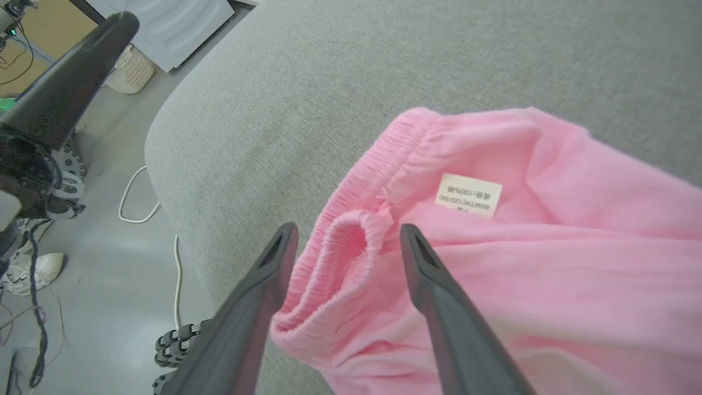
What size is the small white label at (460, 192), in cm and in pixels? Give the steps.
True size ≈ 2.6 cm
Opposite edges: (439, 187), (497, 201)
Apparent size = √((497 - 439)² + (201 - 187)²) = 60 px
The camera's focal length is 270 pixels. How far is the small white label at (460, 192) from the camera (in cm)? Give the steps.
Distance from the camera = focal length · true size / apparent size = 270 · 2.6 / 60 = 11.7 cm
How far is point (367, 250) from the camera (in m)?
0.12
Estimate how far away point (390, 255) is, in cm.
12.5
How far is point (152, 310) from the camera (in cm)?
77.5
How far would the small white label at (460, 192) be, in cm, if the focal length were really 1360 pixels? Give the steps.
Distance from the camera = focal length · true size / apparent size = 1360 · 2.6 / 60 = 58.9 cm
